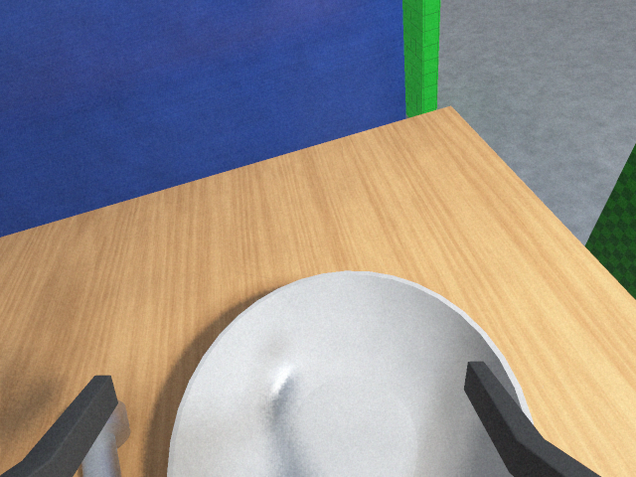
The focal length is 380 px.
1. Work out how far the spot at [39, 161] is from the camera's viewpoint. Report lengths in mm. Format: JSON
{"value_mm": 592}
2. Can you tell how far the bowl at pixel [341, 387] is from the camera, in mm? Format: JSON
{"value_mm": 248}
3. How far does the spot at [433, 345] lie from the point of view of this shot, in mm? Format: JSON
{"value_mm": 230}
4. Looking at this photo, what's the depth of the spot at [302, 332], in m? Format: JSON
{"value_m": 0.26}
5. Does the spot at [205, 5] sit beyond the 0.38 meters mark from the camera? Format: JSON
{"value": true}
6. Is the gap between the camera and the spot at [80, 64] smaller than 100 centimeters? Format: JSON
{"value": true}
